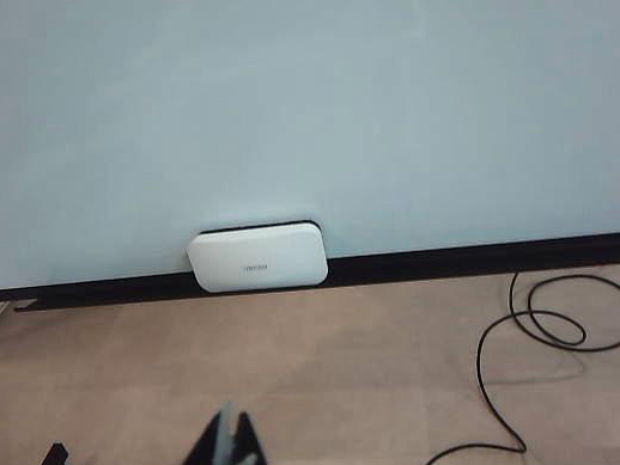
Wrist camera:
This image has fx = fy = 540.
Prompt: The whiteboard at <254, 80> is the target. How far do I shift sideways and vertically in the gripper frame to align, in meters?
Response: left by 0.022, then down by 0.061

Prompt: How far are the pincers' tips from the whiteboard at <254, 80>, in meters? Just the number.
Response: 0.375

